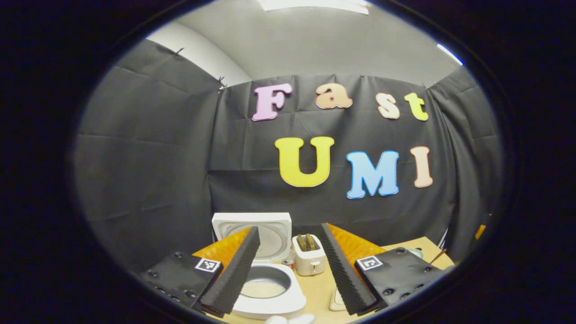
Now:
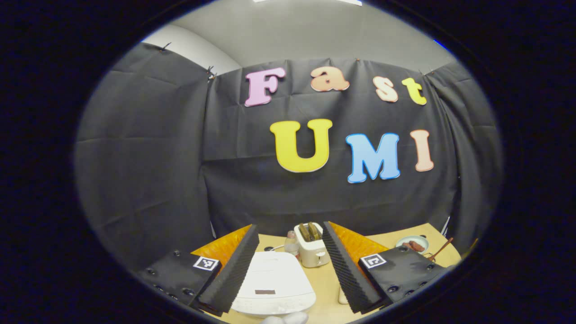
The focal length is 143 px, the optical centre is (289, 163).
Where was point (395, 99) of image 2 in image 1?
[397, 115]
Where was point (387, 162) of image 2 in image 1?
[386, 179]
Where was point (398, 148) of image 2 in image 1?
[397, 165]
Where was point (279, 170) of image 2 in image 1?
[281, 183]
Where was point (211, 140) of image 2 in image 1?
[218, 151]
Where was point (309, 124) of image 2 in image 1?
[312, 141]
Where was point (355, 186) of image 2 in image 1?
[354, 201]
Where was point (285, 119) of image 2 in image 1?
[290, 135]
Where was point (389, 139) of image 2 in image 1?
[389, 157]
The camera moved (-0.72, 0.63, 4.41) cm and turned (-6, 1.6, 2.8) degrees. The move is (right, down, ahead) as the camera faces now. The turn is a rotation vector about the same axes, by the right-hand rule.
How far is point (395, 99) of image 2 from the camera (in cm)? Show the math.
In image 1: (397, 115)
Lens distortion: too large to triangulate
Depth ~ 69.2 cm
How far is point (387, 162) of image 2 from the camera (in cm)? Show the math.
In image 1: (386, 179)
Lens distortion: too large to triangulate
Depth ~ 73.4 cm
